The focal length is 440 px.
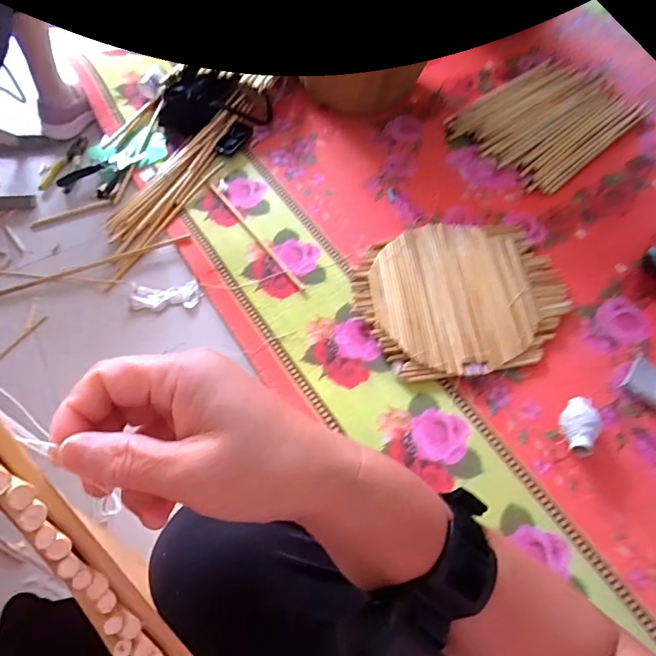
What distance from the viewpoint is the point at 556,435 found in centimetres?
74.2

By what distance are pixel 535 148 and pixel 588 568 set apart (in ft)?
2.949

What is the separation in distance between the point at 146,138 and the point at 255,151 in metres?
0.273

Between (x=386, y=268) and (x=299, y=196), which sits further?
(x=299, y=196)

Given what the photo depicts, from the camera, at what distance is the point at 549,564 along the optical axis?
0.661 metres

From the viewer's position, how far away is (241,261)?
91.9cm

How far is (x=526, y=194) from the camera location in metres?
0.992

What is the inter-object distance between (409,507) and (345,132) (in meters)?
1.062

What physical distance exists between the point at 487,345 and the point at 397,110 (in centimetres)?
68.3

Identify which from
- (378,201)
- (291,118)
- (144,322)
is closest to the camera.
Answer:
(144,322)

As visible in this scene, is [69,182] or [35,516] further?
[69,182]

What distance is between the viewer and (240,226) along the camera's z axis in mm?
966

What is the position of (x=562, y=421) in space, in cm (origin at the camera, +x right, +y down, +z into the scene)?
(39.4, 15.6, 73.1)

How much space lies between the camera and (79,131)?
1.106 meters

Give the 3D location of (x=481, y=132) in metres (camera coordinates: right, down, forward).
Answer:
(0.377, -0.481, 1.068)

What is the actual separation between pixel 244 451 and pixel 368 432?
591mm

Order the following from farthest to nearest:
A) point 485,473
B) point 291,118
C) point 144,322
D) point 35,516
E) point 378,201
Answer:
point 291,118
point 378,201
point 144,322
point 485,473
point 35,516

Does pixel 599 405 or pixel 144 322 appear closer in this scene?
pixel 599 405

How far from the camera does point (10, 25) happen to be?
0.898 m

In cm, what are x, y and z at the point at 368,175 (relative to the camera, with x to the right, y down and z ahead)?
(9.6, -36.1, 103.2)

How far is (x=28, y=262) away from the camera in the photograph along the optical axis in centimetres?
94.0

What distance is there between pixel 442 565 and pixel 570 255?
979 millimetres

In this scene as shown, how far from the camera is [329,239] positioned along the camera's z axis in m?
0.954
